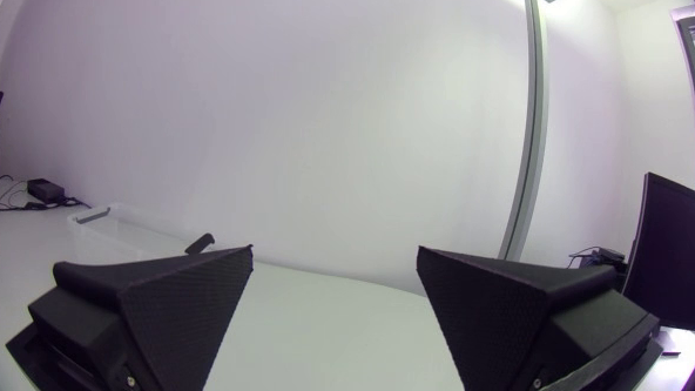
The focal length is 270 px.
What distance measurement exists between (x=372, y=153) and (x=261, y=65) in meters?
0.438

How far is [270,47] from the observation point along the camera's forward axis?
0.706 m

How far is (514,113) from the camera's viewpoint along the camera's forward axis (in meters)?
0.816

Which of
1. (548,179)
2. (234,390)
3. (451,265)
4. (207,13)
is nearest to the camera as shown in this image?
(451,265)

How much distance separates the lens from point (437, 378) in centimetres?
40.9

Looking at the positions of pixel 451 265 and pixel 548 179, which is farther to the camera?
pixel 548 179

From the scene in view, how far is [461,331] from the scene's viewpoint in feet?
0.231

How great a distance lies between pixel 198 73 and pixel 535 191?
1.067m

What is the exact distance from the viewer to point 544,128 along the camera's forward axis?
1.888 ft

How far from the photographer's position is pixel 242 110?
0.731 metres

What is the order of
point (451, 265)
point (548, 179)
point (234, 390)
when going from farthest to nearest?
point (548, 179) → point (234, 390) → point (451, 265)

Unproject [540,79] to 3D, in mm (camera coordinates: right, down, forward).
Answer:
(559, -324, 564)

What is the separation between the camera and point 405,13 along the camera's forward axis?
2.370 feet

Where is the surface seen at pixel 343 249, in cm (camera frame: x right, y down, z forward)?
(-1.2, 17.1, 83.2)

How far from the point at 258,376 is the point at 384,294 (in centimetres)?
49.1

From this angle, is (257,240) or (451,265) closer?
(451,265)

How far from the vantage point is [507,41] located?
2.515ft

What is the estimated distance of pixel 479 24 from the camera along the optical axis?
0.746 meters

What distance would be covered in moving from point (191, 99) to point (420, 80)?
733 millimetres

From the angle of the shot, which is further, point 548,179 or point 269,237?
point 548,179

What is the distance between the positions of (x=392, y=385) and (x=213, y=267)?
466 millimetres

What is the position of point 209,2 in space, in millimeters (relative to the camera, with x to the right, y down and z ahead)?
(-470, -660, 649)

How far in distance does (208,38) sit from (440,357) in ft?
3.622
